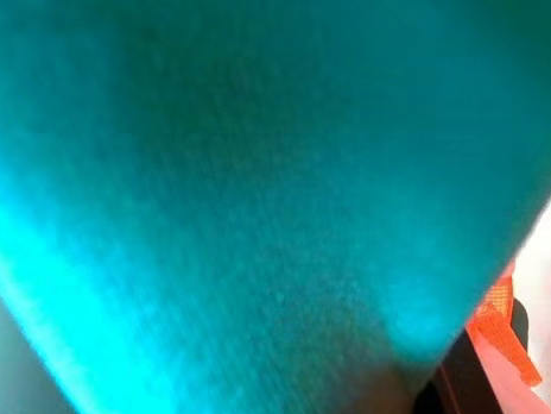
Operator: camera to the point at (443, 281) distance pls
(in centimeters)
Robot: roughly 6 cm
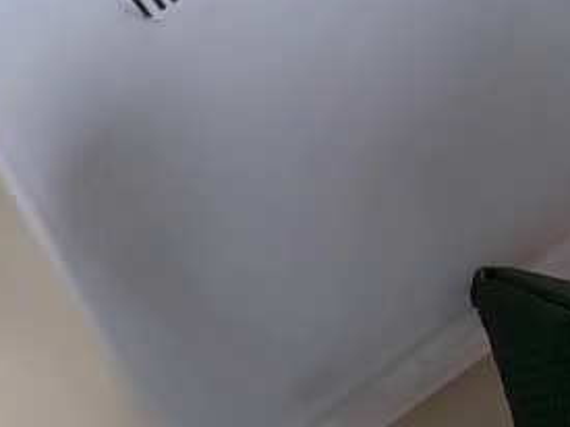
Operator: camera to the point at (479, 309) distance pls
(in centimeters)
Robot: roughly 10 cm
